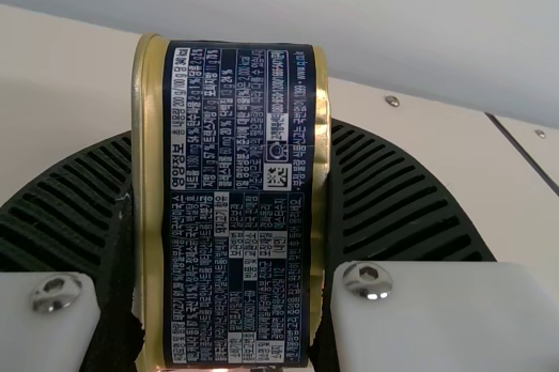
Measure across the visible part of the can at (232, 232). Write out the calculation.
True span ≈ 8.2 cm
Endpoints: (230, 42), (235, 366)
Span in pixels = √((235 - 230)² + (366 - 42)²) = 324 px
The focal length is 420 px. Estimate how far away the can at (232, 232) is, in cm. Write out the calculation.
Distance = focal length × true span / span in pixels = 420 × 8.2 / 324 = 10.6 cm
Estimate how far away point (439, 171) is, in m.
0.333
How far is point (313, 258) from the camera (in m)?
0.103
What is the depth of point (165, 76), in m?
0.097
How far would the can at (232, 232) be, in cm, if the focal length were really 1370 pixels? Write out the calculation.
Distance = focal length × true span / span in pixels = 1370 × 8.2 / 324 = 34.7 cm
